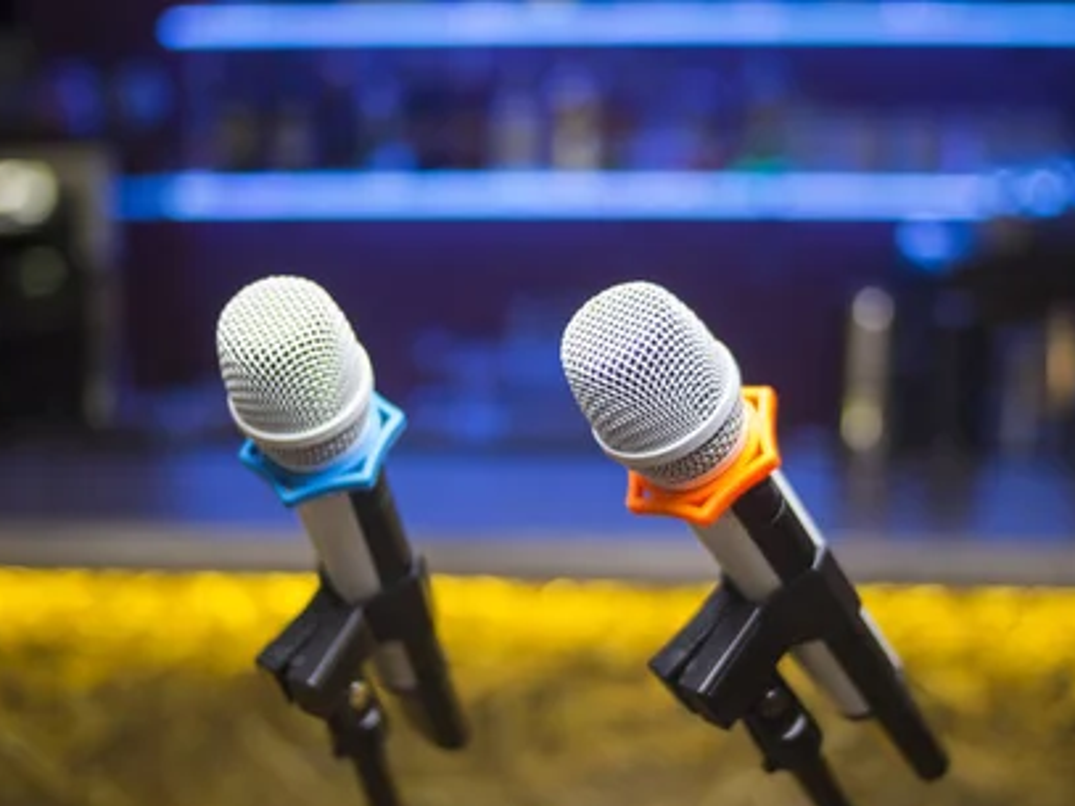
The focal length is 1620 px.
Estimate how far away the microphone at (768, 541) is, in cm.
93.6
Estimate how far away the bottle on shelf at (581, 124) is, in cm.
360.7
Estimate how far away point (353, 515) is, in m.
0.989
